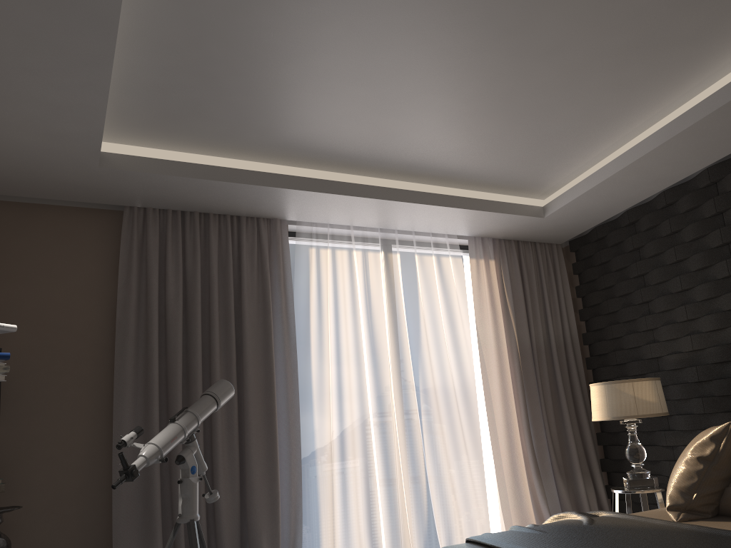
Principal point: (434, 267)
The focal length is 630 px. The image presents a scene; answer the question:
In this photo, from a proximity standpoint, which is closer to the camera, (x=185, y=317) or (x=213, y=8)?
(x=213, y=8)

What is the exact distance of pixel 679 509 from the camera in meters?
2.58

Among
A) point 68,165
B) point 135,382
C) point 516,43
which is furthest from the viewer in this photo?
point 135,382

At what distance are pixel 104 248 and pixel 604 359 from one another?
363 centimetres

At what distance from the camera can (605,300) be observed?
16.2 feet

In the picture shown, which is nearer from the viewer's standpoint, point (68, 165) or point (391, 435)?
point (68, 165)

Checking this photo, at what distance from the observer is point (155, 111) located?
121 inches

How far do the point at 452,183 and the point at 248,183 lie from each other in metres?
1.42

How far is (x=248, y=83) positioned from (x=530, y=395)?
3146 millimetres

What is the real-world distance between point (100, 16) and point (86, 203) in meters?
1.95

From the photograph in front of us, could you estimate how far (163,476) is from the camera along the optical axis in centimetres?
353

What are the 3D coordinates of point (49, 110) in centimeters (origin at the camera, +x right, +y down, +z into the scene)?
(-163, -66, 265)

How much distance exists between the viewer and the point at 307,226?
14.3 ft

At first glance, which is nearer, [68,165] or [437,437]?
[68,165]

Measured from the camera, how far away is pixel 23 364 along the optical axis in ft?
11.1

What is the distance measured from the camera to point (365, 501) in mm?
4086

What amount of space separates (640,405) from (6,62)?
11.4 feet

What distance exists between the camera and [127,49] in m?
2.58

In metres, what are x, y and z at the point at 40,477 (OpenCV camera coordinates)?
(-2.07, 1.10, 3.30)

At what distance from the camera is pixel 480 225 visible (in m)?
4.74

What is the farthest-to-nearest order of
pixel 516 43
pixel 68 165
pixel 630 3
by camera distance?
1. pixel 68 165
2. pixel 516 43
3. pixel 630 3

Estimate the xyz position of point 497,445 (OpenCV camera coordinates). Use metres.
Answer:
(0.46, 1.32, 4.67)

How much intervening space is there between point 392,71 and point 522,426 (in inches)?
114
